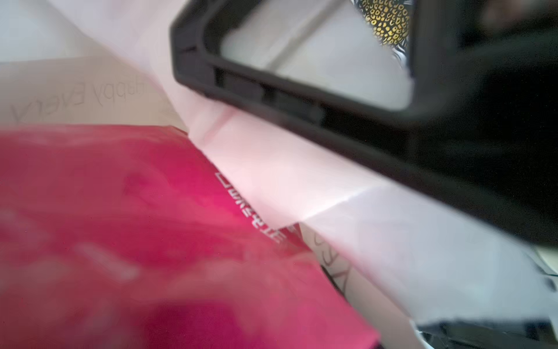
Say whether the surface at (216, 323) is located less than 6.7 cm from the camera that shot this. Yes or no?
Yes
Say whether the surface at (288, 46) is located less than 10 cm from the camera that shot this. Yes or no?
Yes
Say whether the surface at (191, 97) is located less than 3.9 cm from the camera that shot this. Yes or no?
No
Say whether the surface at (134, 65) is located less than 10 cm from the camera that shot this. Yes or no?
Yes
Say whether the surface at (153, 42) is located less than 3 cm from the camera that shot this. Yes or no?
No
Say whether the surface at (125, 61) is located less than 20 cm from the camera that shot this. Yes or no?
Yes
